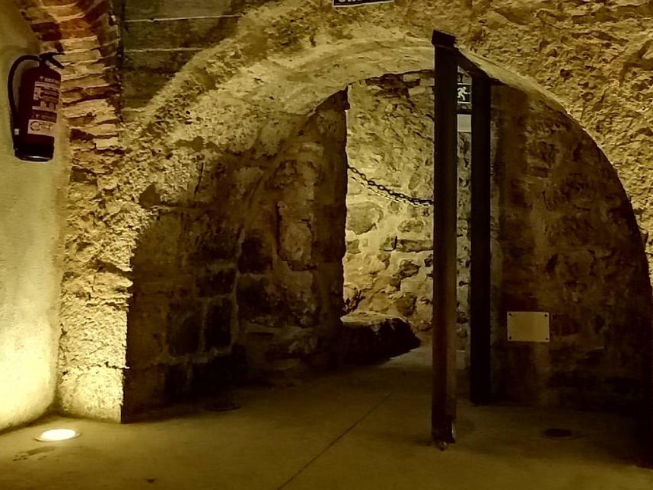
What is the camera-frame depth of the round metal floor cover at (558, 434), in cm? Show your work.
Opposite edges: (543, 432), (573, 434)
Actual span parallel to the image plane ≈ 12.9 cm
Apparent span = √((573 − 543)² + (434 − 432)²) = 30 px
Focal length ≈ 710 px
Depth = focal length × actual span ÷ apparent span = 710 × 12.9 ÷ 30 = 305.3 cm
